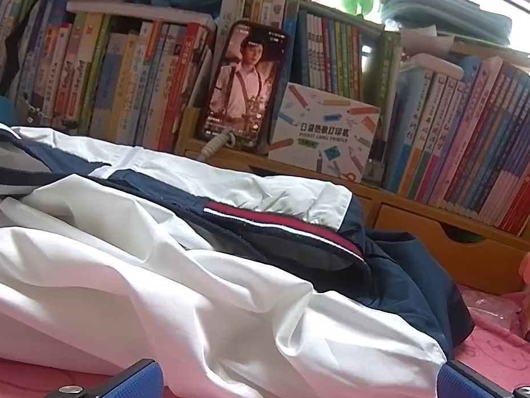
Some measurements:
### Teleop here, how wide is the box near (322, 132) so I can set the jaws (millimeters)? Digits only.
113

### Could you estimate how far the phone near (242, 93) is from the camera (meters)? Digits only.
0.495

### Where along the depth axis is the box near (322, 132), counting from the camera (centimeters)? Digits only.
48.1

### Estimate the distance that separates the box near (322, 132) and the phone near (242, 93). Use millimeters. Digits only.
112

